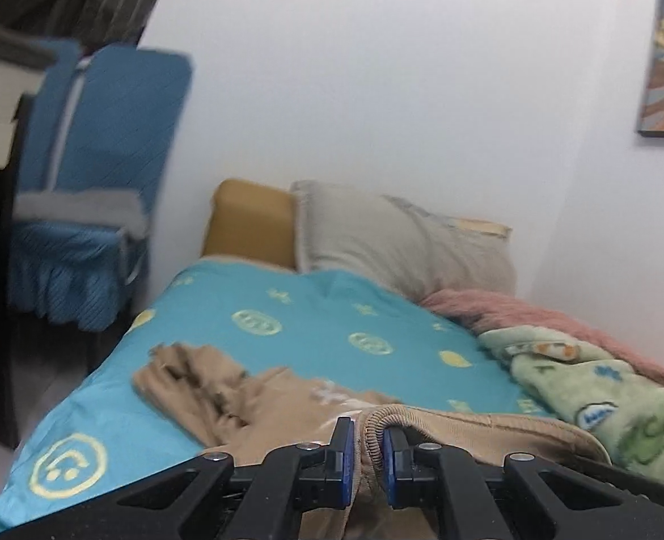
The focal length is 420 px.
camera depth of the spot at (505,116): 1.27 m.
camera-to-spot at (199,298) distance: 0.70 m.
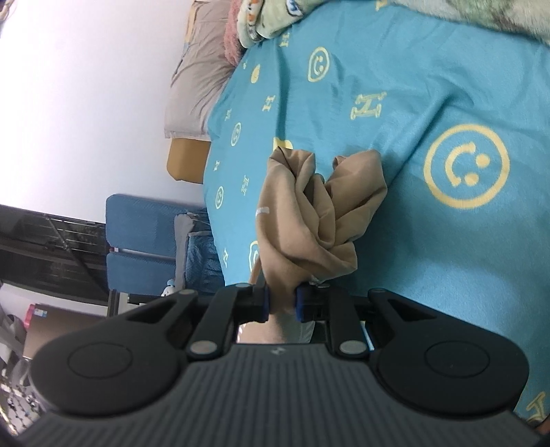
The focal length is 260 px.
camera depth of the spot at (293,78): 0.49 m.
camera-to-spot at (226,182) distance: 0.74 m.
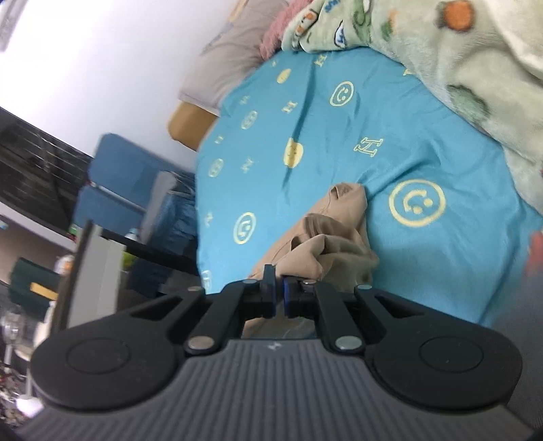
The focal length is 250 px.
camera depth of the spot at (164,234): 1.23 m.
camera-to-spot at (257,29) distance: 0.92 m.
